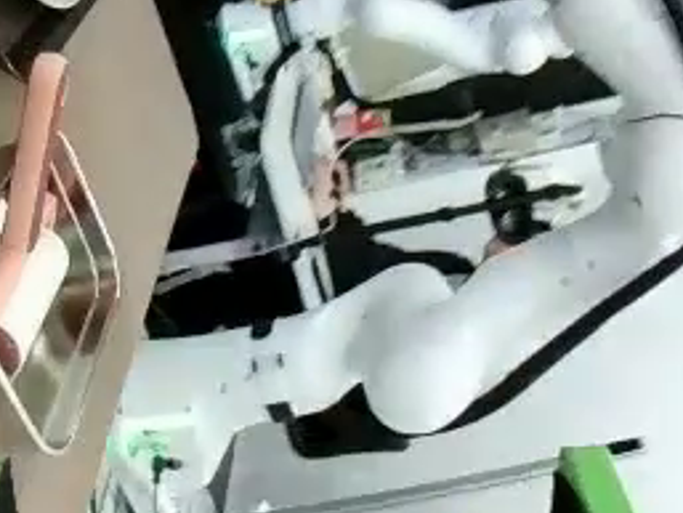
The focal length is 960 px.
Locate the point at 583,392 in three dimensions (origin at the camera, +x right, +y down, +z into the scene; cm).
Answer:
(90.1, 50.7, 350.5)

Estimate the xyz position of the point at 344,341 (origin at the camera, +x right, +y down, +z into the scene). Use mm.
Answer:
(3, 89, 1011)

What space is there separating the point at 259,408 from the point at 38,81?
0.636 m

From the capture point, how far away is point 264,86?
6.869 feet

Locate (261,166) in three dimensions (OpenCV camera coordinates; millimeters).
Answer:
(-171, -194, 2071)

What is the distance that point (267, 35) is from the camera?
2022 mm

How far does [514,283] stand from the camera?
0.913 m

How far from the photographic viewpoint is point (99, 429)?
660mm

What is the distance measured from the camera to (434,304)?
97.0 cm

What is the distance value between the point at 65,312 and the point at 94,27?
33.3 cm

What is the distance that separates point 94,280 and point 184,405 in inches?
17.21

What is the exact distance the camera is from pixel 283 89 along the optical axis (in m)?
2.318

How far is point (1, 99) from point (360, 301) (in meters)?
0.524

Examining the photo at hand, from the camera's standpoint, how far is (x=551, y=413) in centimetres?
347.0

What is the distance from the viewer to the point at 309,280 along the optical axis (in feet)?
7.439

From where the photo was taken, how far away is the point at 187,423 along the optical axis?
3.333 feet
